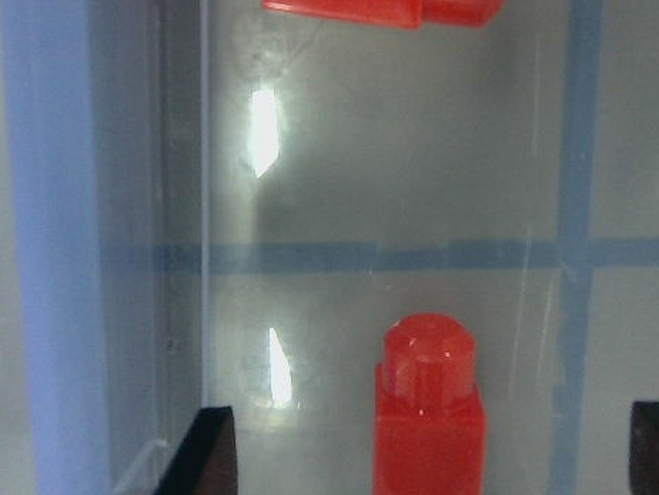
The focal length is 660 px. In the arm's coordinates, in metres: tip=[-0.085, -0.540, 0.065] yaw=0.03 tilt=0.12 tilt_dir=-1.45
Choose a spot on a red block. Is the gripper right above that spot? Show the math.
Red block: at (430, 422)
Going straight down, the gripper lands at: (416, 338)
Gap right in the picture ≈ 0.003 m
Gap up in the picture ≈ -0.022 m
Picture right, in the arm's axes = (cos(yaw), sin(yaw)) = (cos(0.03), sin(0.03)) = (1.000, 0.030)
Picture up, in the arm's axes = (-sin(yaw), cos(yaw)) = (-0.030, 1.000)
Move = gap right × picture right + gap up × picture up = 0.003 × (1.000, 0.030) + (-0.022) × (-0.030, 1.000) = (0.004, -0.022) m
Target = tip + move = (-0.085, -0.540) + (0.004, -0.022) = (-0.081, -0.562) m
Distance to move = √(0.004² + (-0.022)²) = 0.022 m
Lined up (within 0.02 m)? 0.022 ≥ 0.02, so no
